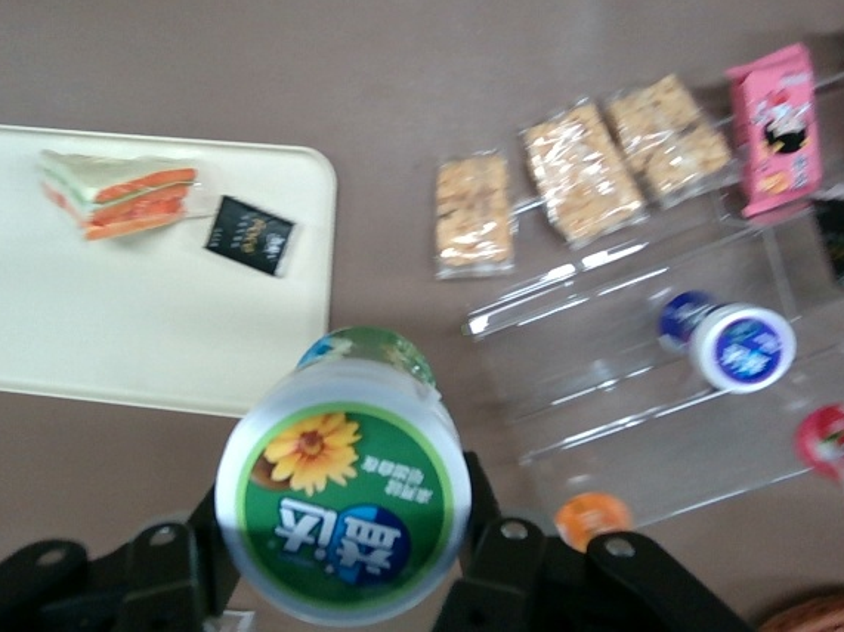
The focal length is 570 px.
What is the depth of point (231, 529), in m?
0.12
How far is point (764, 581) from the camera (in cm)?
54.9
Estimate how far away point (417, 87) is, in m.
0.52
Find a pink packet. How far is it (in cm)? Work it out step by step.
Pixel: (770, 89)
Edges: (768, 56), (785, 203)
Apparent size = sqrt((785 - 768)**2 + (203 - 56)**2) = 148 px
Actual size ~ 11.6 cm
Distance = focal length * actual size / apparent size = 570 * 11.6 / 148 = 44.7 cm
